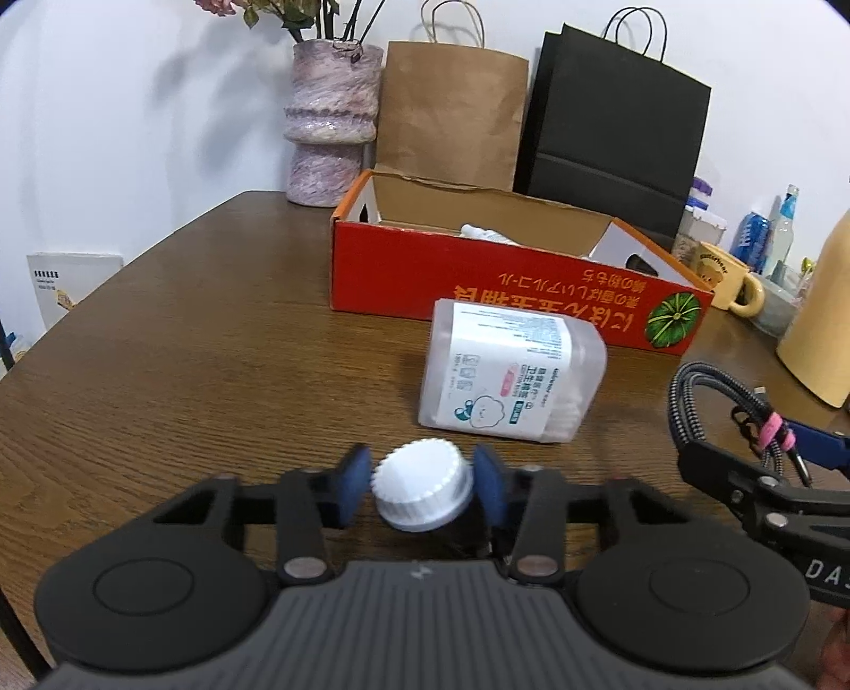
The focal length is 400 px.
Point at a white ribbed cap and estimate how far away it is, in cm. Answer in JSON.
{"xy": [423, 482], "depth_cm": 12.7}
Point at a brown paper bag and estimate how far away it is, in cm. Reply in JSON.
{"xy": [450, 115], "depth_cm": 49.0}
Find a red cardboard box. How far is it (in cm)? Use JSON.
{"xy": [399, 255], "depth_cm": 26.6}
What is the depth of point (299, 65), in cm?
40.5
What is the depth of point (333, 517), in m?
0.10
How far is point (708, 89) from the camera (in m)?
0.37
